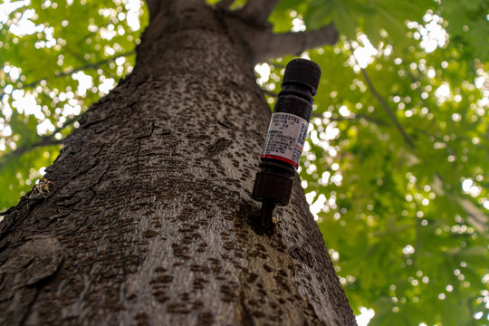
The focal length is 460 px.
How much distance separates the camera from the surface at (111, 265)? I'd estimate 264 millimeters.
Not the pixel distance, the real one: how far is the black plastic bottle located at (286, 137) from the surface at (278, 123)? My estimate is 12 millimeters.
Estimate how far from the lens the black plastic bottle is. The black plastic bottle sits about 318 millimeters away.
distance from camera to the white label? I'd say 317 millimeters.
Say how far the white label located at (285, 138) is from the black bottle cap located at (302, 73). Roughly 50 millimeters in a straight line.
